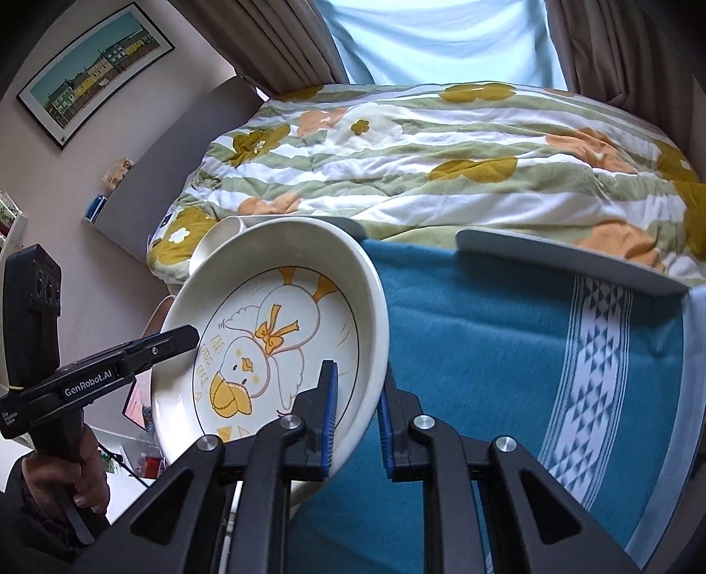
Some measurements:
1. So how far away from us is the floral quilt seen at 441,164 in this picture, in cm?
About 58 centimeters.
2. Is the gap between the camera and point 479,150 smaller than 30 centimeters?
No.
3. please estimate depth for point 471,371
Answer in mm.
About 196 millimeters.
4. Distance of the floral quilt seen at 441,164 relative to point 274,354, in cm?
About 62 centimeters.
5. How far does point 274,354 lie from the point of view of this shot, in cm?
About 16 centimeters.
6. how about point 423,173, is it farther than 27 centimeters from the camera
Yes.
